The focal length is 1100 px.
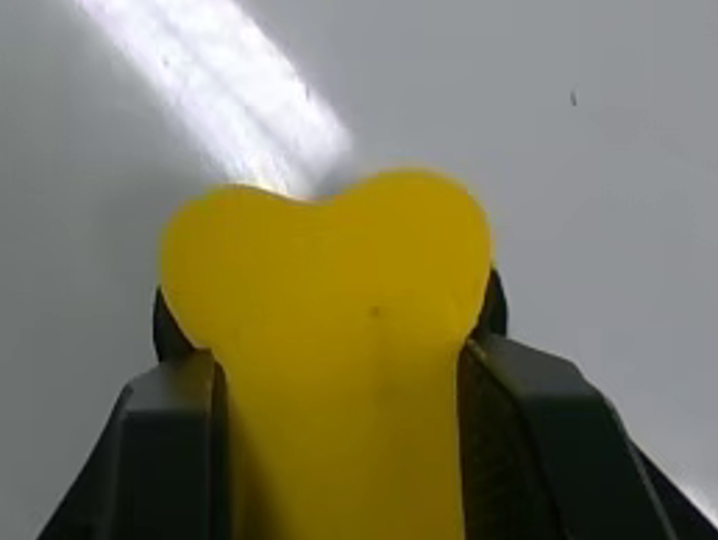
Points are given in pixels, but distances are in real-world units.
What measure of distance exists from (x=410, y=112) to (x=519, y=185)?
0.015 metres

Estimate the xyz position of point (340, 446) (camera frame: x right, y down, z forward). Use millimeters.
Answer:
(-2, 15, 95)

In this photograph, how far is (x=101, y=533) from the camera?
0.226 feet

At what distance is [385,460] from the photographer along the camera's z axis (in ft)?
0.312

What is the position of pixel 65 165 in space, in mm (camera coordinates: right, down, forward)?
(-33, -12, 122)

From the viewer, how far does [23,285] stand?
119mm

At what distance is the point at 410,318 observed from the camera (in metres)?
0.099

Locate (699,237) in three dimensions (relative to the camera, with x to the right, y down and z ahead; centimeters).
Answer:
(3.7, -0.3, 12.6)

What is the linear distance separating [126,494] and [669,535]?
0.034 meters

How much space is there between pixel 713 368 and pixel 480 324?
36 millimetres

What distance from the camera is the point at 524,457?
0.077 metres

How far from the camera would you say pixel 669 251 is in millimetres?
125

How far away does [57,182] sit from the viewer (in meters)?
0.121

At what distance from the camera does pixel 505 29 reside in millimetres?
129

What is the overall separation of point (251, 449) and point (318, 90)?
48 mm

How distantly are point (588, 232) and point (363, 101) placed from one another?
0.095ft

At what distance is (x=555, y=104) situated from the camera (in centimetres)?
12.8
